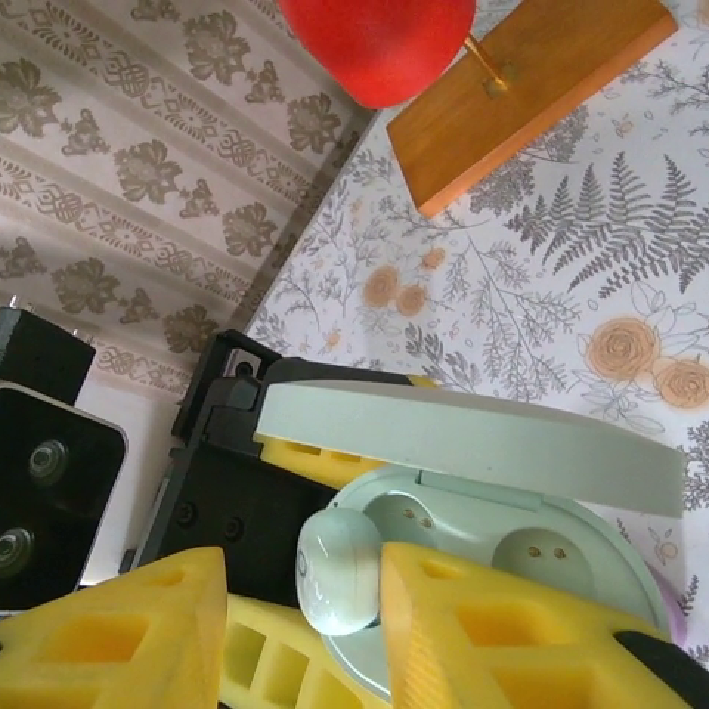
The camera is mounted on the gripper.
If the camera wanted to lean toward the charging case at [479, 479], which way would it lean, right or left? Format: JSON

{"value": "right"}

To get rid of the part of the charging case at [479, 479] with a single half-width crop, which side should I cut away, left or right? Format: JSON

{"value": "right"}

